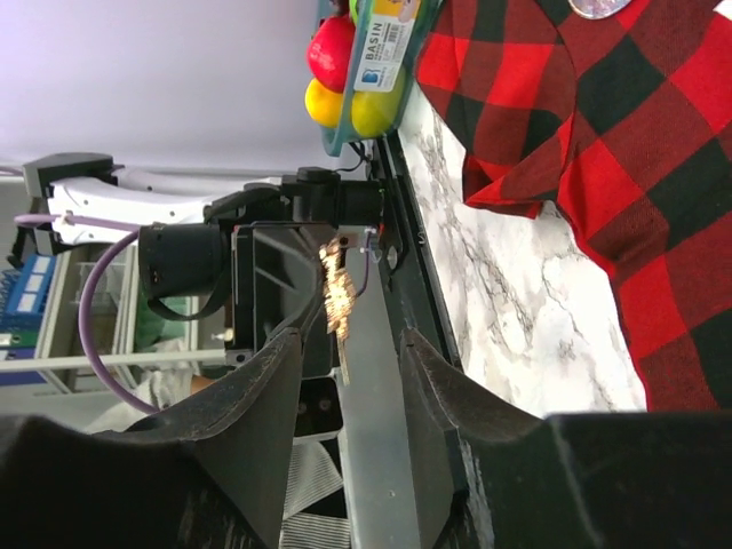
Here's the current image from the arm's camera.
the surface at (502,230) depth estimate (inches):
14.0
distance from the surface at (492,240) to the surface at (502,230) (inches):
0.7
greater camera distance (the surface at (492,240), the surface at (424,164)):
surface at (424,164)
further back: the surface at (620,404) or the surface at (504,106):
surface at (504,106)
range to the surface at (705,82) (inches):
7.5
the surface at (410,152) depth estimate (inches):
21.4
